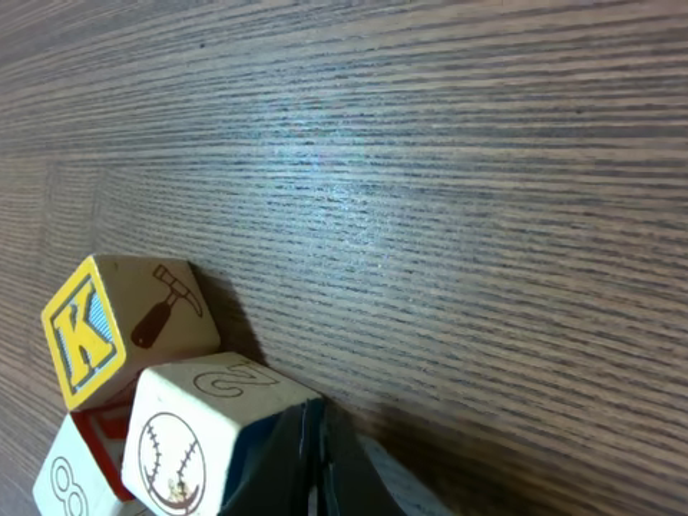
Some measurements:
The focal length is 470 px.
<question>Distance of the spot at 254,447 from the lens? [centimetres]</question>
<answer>8.8 cm.</answer>
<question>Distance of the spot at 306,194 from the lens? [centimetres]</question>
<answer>11.4 cm.</answer>
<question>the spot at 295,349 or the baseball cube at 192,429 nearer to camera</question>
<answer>The baseball cube at 192,429.</answer>
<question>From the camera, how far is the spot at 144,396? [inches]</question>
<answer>3.8 in.</answer>
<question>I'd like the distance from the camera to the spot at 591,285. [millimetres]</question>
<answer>83 mm.</answer>
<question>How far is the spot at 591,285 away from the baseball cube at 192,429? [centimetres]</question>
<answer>7.8 cm.</answer>
